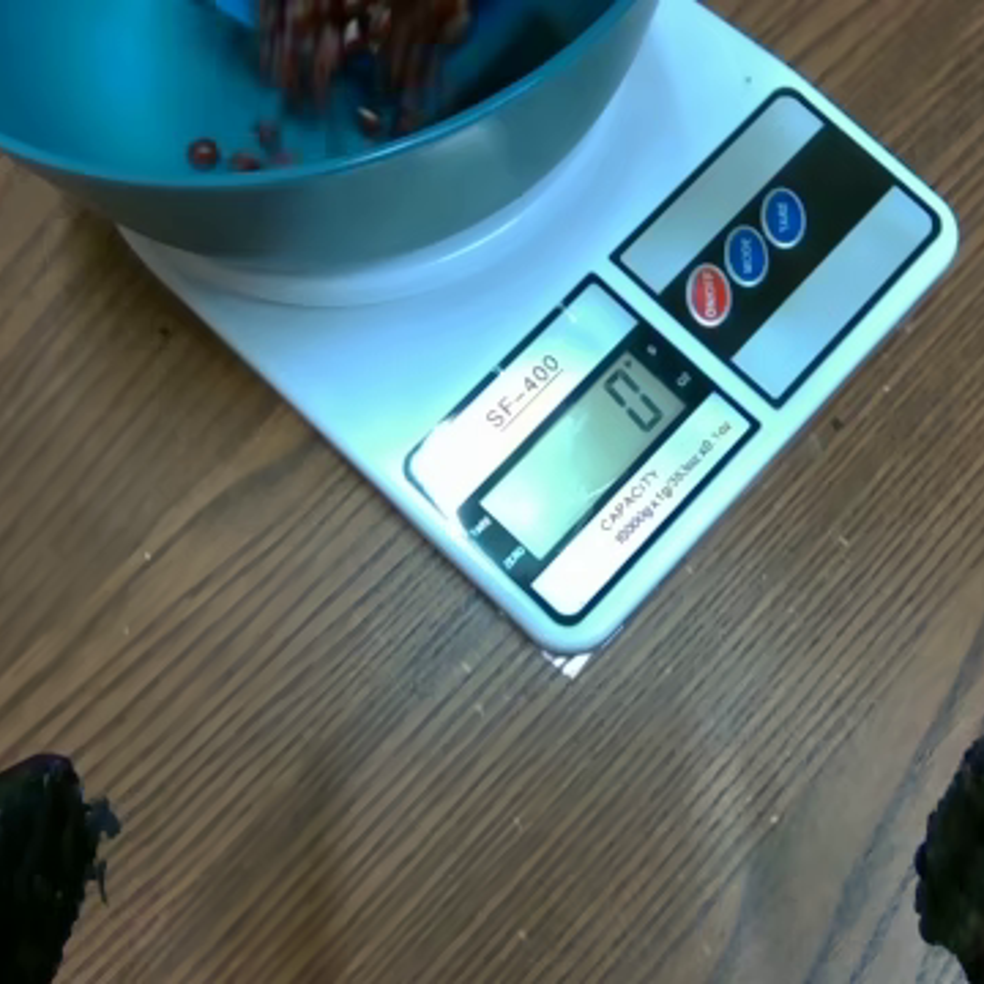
Prompt: How broad is the display?
Response: The display: about 0.020 m.

Prompt: Before I go further, how long is the display?
Response: Estimated 0.050 m.

Prompt: How much distance separates the camera from the white scale?
Response: Roughly 0.213 m.

Prompt: How far is the display from where the picture was taken?
Response: The camera is 0.212 m from the display.

Prompt: Please estimate how far the white scale at (561, 373) lies from the display at (627, 408).
Response: 0.018 m or so.

